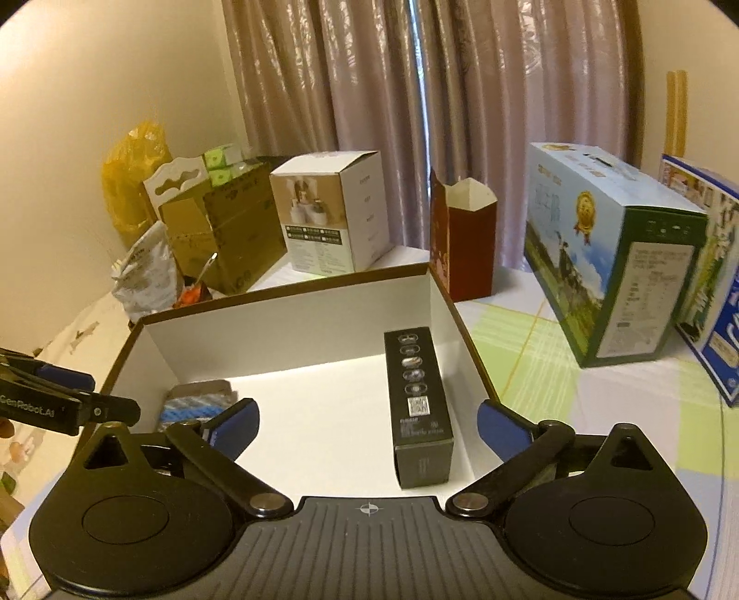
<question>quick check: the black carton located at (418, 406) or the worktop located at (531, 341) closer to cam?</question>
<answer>The black carton is in front.</answer>
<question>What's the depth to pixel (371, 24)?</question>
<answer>Somewhere near 1007 millimetres.</answer>
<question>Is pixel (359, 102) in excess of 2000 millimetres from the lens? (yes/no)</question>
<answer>no</answer>
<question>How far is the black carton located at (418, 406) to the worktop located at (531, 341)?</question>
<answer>I get 221 millimetres.</answer>
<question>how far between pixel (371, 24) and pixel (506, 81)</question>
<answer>593 millimetres or so.</answer>
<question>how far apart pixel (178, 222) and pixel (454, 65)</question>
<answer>Roughly 1118 millimetres.</answer>
